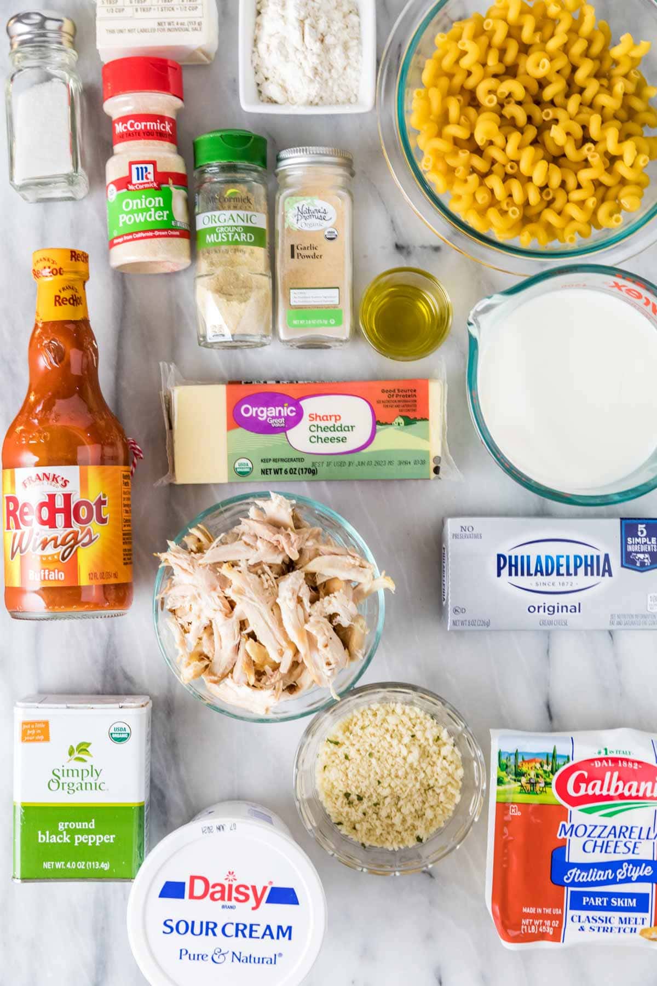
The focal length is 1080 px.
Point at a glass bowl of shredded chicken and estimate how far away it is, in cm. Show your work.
Position in the image: (268, 607)
Endpoints: (156, 623), (392, 588)
Size in the image = sqrt((392 - 156)**2 + (623 - 588)**2) = 239 px
Physical size ~ 12.9 cm
Depth = focal length * physical size / size in the image = 1080 * 12.9 / 239 = 58.3 cm
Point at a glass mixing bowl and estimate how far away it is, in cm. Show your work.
Position in the image: (367, 609)
Endpoints: (269, 722), (281, 493)
Size in the image = sqrt((281 - 269)**2 + (722 - 493)**2) = 229 px
Physical size ~ 13.2 cm
Depth = focal length * physical size / size in the image = 1080 * 13.2 / 229 = 62.3 cm
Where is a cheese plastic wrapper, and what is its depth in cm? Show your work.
Position in the image: (305, 429)
Endpoints: (166, 429), (444, 432)
Size in the image = sqrt((444 - 166)**2 + (432 - 429)**2) = 278 px
Physical size ~ 16.6 cm
Depth = focal length * physical size / size in the image = 1080 * 16.6 / 278 = 64.5 cm
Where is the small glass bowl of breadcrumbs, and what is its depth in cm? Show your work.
Position in the image: (389, 779)
Endpoints: (297, 804), (482, 754)
Size in the image = sqrt((482 - 297)**2 + (804 - 754)**2) = 192 px
Physical size ~ 11.1 cm
Depth = focal length * physical size / size in the image = 1080 * 11.1 / 192 = 62.4 cm
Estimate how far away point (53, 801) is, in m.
0.63
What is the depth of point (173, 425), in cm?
64.8
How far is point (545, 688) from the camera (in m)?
0.67
